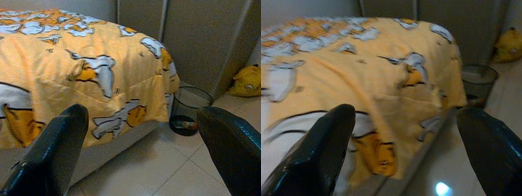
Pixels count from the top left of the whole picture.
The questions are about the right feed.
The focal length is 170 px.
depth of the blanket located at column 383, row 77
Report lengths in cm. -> 40.3
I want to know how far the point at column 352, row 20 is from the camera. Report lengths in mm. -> 821
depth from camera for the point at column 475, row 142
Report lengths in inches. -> 3.2
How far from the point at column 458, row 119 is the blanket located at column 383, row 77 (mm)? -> 312
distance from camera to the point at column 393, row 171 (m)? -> 0.403
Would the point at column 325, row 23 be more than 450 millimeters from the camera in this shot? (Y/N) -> Y
